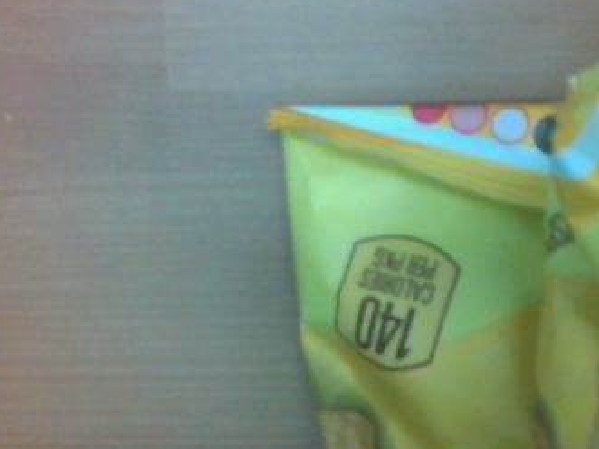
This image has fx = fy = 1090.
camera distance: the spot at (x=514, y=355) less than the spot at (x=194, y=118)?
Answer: yep
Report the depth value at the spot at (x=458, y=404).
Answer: 0.134 m
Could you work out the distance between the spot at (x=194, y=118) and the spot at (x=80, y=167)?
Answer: 0.019 m
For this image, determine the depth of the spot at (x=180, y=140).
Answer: 0.157 m
